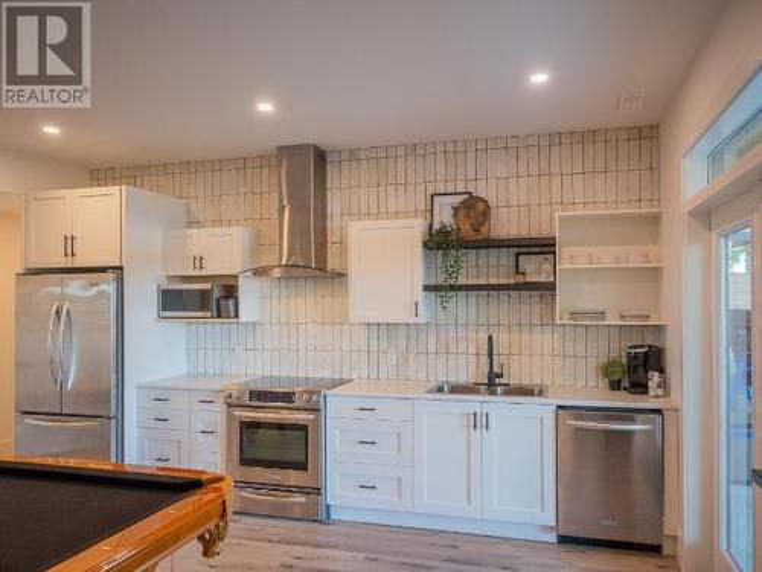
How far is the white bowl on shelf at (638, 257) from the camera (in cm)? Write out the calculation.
Edges: (626, 257), (650, 257)
Real span ≈ 16.2 cm
Apparent span = 650 - 626 = 24 px
Focal length ≈ 580 px
Depth = focal length * real span / apparent span = 580 * 16.2 / 24 = 391.5 cm
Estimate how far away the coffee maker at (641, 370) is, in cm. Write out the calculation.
Edges: (644, 344), (644, 393)
Real span ≈ 32.3 cm
Apparent span = 393 - 344 = 49 px
Depth = focal length * real span / apparent span = 580 * 32.3 / 49 = 382.3 cm
